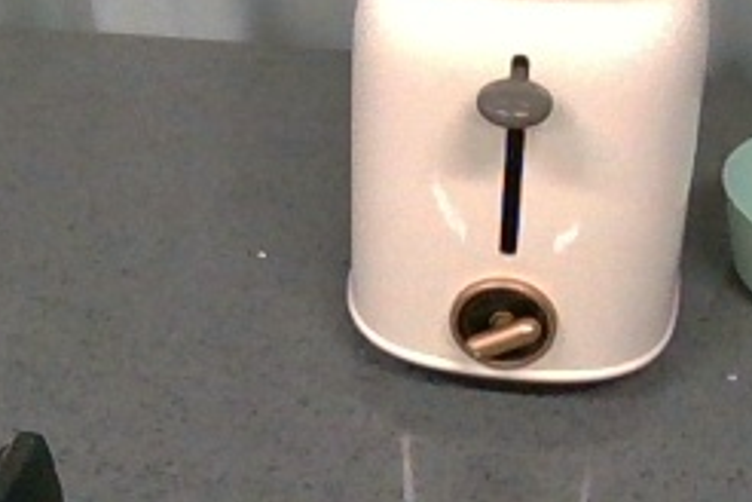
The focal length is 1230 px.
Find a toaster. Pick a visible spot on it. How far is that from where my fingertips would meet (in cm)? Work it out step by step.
Where the fingertips would meet: at (533, 486), depth ≈ 10.2 cm
Toaster: at (527, 90), depth ≈ 39.1 cm
Forward = object depth − fingertip depth = 39.1 − 10.2 = 28.9 cm
Right of the fingertips ≈ 2.3 cm
Down from the fingertips ≈ -6.6 cm
Total distance = √(forward² + right² + down²) = √(28.9² + 2.3² + (-6.6)²) = 29.7 cm
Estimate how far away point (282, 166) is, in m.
0.64
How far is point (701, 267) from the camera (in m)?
0.56
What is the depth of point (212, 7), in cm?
76.5
